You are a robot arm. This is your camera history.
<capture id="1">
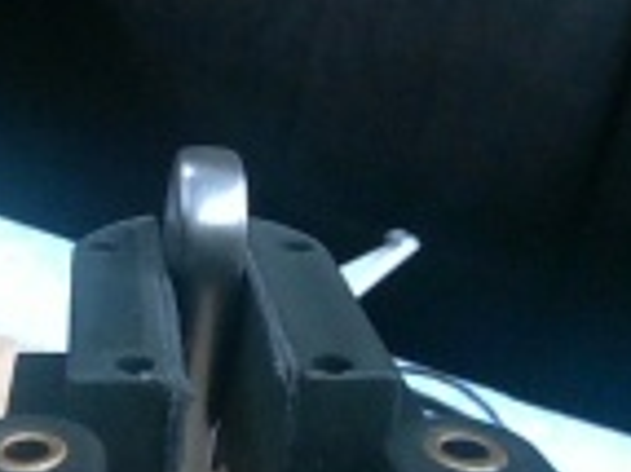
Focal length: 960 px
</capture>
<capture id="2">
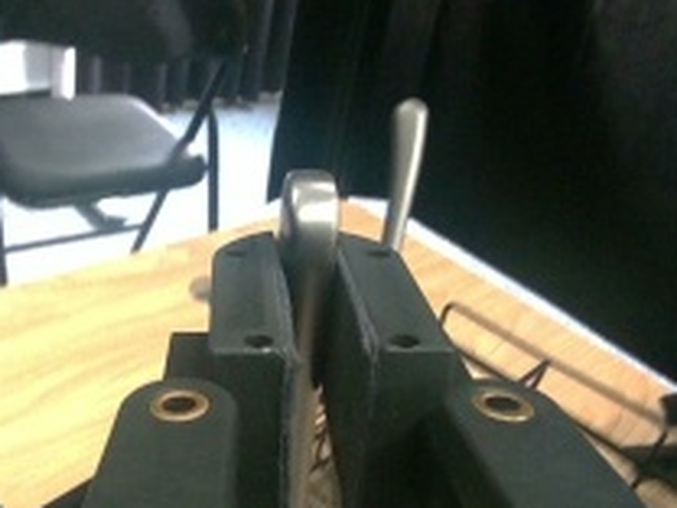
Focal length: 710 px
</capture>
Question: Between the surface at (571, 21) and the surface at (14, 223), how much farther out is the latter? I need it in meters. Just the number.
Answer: 0.26

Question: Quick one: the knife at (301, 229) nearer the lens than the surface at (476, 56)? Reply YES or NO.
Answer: YES.

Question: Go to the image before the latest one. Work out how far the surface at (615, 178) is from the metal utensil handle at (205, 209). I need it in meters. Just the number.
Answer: 1.19

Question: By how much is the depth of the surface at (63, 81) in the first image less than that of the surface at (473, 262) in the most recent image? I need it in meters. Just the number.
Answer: 0.33

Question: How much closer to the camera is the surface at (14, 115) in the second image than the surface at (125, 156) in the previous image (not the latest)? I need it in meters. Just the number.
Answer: 0.20

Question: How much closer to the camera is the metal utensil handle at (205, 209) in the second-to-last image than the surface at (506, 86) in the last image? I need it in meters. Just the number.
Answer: 1.47

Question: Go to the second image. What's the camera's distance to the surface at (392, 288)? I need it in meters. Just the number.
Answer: 0.09

